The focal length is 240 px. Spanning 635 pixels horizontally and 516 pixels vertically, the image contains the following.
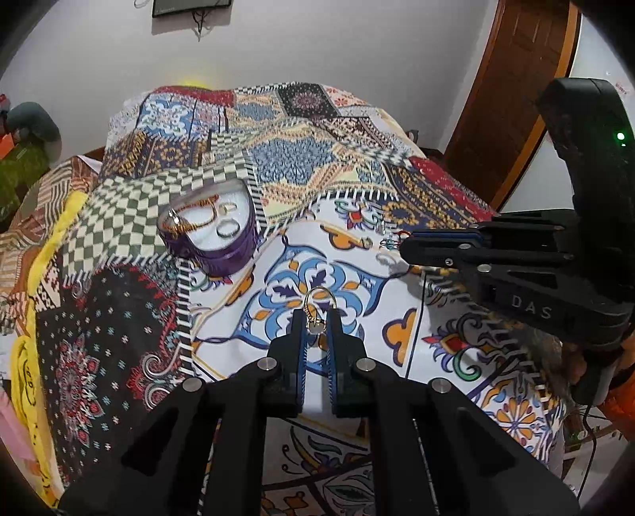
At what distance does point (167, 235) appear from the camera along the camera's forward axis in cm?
18.9

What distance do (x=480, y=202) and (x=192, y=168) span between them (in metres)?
0.462

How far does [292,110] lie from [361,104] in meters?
0.214

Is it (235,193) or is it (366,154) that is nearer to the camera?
(235,193)

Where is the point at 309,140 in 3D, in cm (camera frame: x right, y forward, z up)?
(-1.4, 35.3, 18.1)

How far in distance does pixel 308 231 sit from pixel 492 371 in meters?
0.171

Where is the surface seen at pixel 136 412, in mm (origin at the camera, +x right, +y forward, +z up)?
(-123, 104, -106)

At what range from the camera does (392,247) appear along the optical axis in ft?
0.657

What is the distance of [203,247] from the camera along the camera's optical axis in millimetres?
180

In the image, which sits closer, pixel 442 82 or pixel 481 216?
pixel 481 216

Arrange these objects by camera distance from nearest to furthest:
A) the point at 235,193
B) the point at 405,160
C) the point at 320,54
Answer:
the point at 235,193 → the point at 405,160 → the point at 320,54

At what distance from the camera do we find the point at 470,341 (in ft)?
0.402

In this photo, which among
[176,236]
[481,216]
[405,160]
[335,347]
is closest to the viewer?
[335,347]

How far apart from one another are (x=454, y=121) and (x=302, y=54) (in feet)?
4.774

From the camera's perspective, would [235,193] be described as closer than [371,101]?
Yes

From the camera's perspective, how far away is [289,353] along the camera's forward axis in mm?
87

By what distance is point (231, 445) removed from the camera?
0.141 feet

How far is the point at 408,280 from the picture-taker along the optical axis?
0.174 metres

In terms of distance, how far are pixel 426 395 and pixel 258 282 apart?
142mm

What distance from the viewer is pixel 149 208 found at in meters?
0.238

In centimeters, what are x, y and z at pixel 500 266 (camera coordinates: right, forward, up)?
(8.6, 9.1, -0.5)

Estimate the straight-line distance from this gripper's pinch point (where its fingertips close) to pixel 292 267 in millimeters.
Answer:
55

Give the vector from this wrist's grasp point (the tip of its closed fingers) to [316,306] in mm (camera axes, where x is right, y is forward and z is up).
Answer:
(-1, 22, 3)

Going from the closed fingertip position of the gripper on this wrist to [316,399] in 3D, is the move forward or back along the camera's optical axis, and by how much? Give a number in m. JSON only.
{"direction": "back", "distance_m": 0.026}

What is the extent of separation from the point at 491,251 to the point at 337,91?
29.75 inches

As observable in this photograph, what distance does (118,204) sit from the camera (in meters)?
0.217

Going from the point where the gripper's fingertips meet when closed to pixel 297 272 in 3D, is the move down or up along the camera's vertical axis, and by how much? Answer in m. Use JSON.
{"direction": "up", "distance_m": 0.023}
